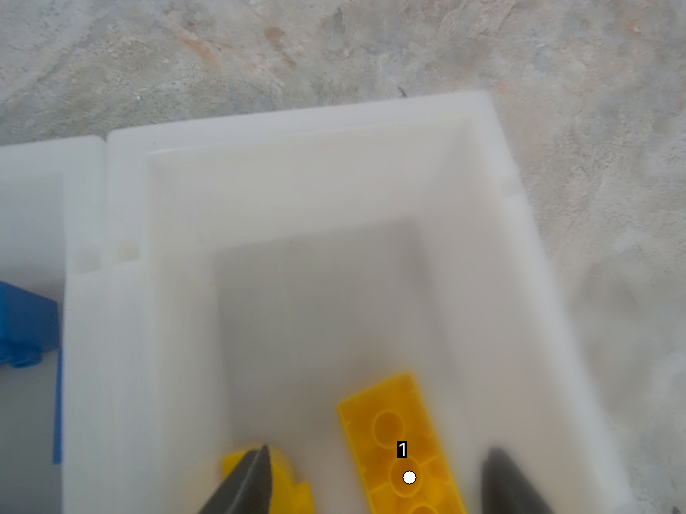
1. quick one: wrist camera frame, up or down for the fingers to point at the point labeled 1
Down
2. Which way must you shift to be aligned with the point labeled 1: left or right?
Right
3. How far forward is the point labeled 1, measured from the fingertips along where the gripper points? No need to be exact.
3 cm
